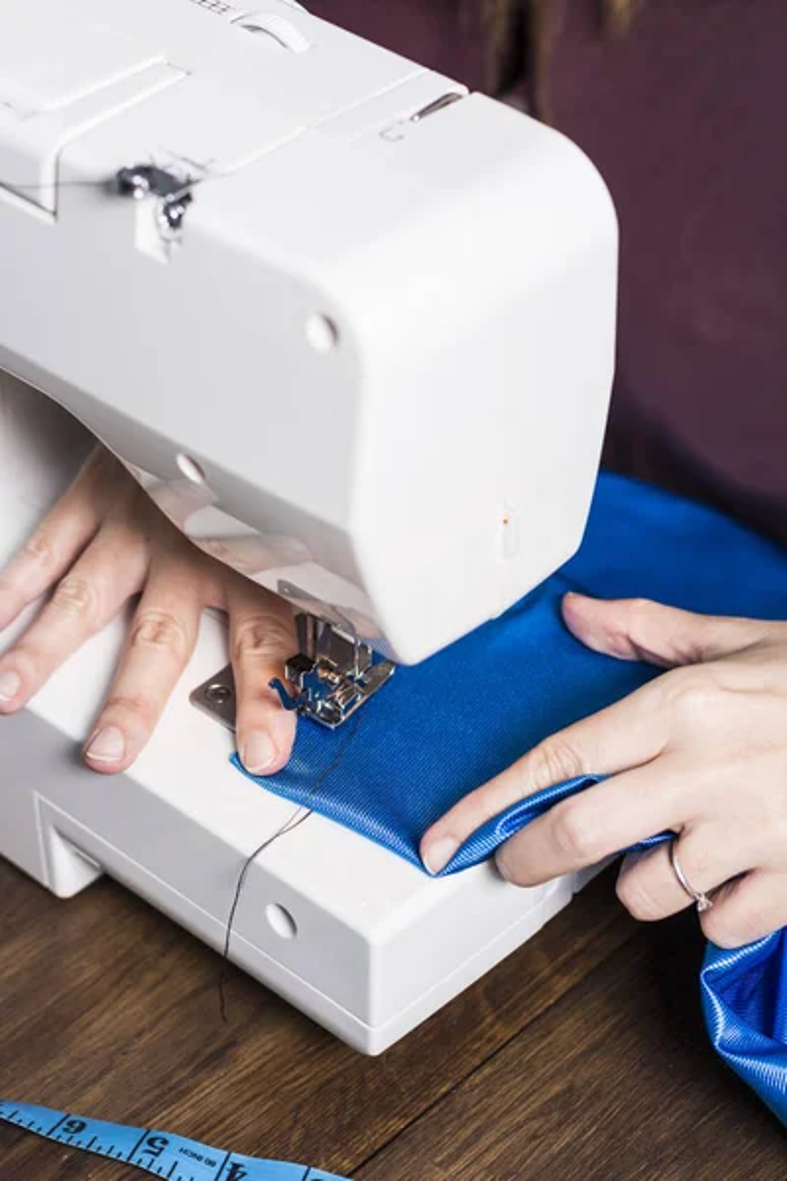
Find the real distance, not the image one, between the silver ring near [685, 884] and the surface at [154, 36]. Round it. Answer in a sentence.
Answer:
The segment joining the silver ring near [685, 884] and the surface at [154, 36] has a length of 24cm.
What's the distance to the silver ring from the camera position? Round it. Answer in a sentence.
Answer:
The silver ring has a depth from the camera of 68cm.
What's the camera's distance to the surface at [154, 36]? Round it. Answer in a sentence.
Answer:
From the viewpoint of this photo, the surface at [154, 36] is 64cm away.
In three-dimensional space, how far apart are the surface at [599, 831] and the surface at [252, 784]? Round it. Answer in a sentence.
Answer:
Going straight from the surface at [599, 831] to the surface at [252, 784] covers 9cm.
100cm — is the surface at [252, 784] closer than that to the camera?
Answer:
Yes.
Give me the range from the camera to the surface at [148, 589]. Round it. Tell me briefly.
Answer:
From the lens, the surface at [148, 589] is about 75cm away.
